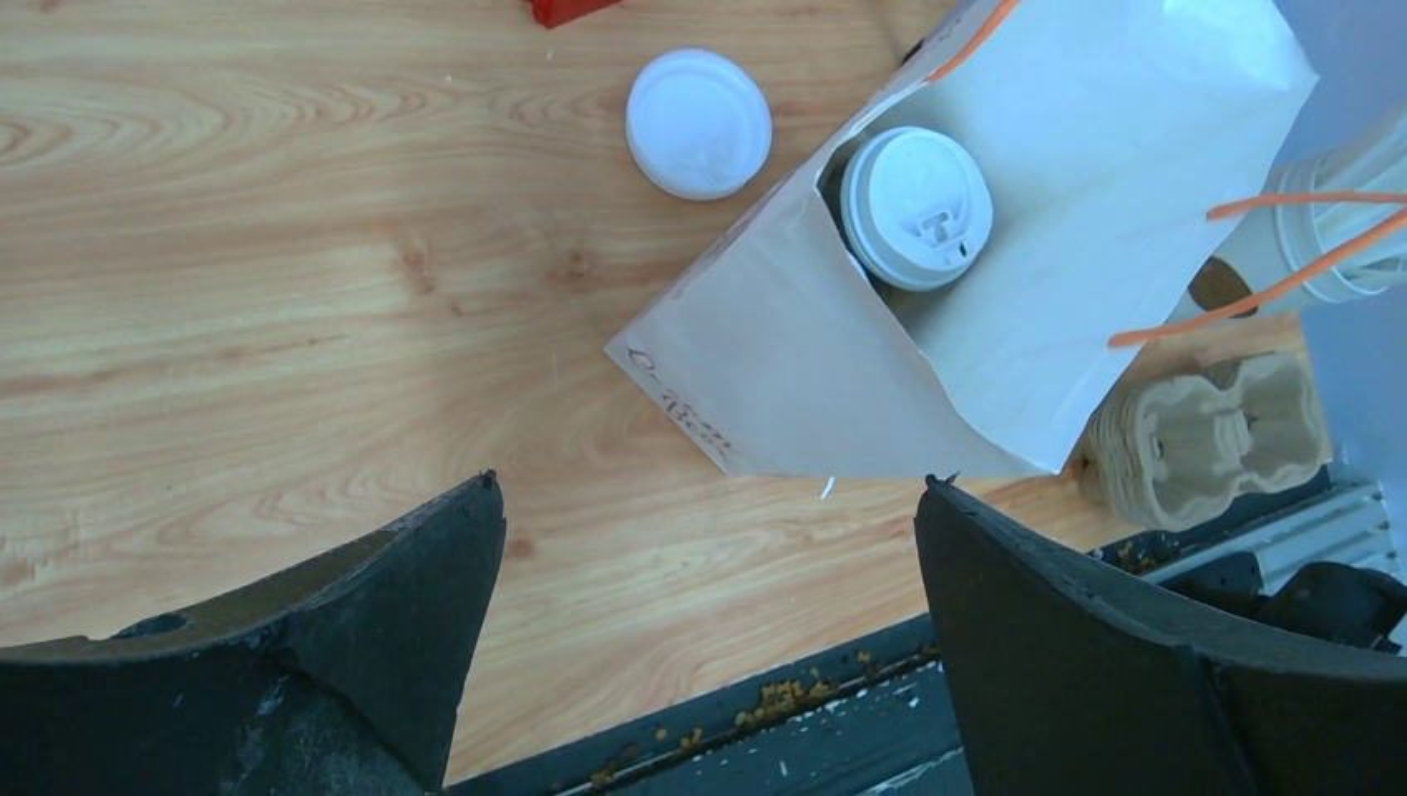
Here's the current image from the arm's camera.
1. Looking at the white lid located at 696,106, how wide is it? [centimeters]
9.3 centimeters
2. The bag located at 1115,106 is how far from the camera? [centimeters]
32.7 centimeters
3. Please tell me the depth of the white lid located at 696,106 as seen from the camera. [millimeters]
450 millimeters
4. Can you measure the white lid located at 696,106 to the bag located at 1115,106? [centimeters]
23.7 centimeters
